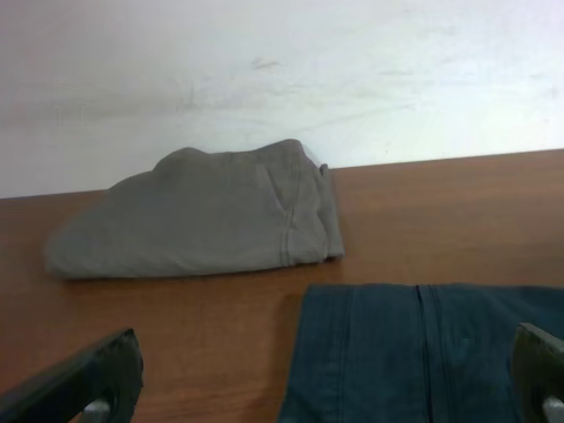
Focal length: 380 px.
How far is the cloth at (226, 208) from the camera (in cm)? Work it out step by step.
Real size ~ 31.4 cm
Edges: (69, 221), (334, 200)
Size in the image = sqrt((334 - 69)**2 + (221 - 200)**2) = 266 px
Depth = focal length * real size / size in the image = 380 * 31.4 / 266 = 44.9 cm
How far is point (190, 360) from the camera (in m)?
0.311
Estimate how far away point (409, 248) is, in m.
0.429
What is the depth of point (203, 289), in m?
0.388
